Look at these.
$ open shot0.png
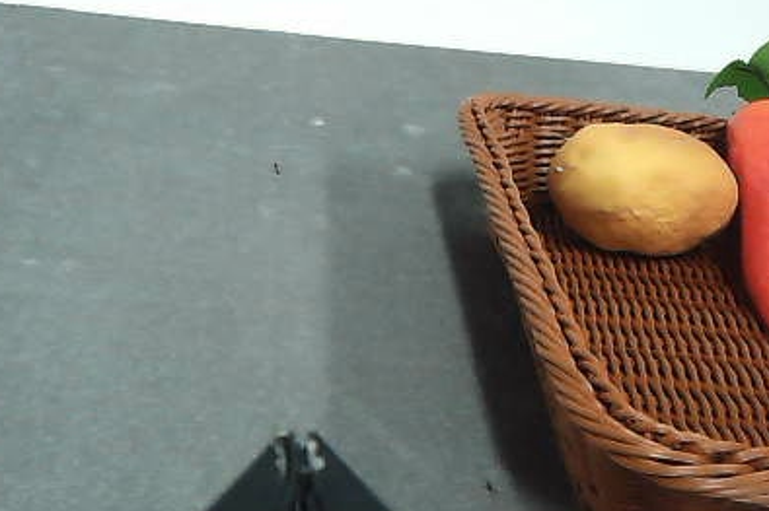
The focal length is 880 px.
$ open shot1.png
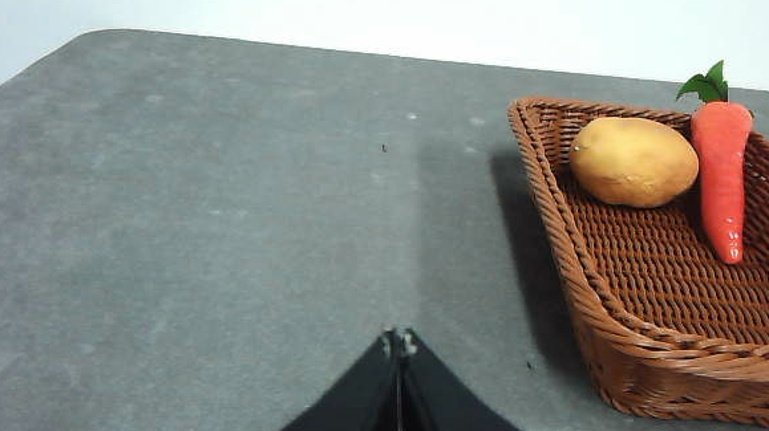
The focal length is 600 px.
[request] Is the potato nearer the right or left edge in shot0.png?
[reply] Right.
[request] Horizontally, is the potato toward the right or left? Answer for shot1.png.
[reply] Right.
